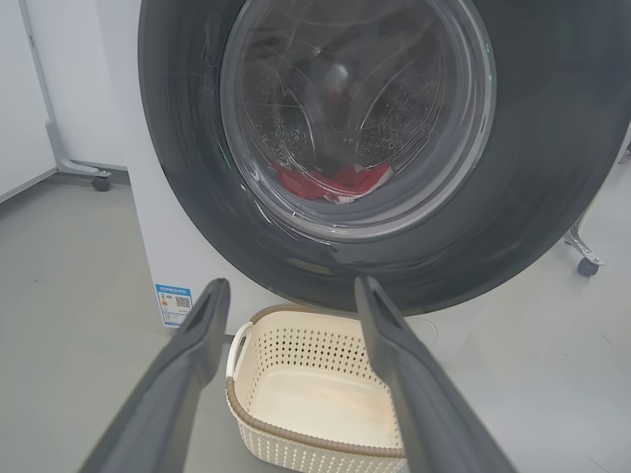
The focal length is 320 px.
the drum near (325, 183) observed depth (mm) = 457
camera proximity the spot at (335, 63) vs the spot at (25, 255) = spot at (335, 63)
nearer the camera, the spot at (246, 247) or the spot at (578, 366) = spot at (246, 247)
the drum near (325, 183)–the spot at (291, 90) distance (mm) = 130
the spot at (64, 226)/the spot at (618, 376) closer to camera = spot at (618, 376)
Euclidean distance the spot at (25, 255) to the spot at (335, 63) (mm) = 836
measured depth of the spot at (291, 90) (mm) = 393
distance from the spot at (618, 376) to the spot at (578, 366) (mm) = 78
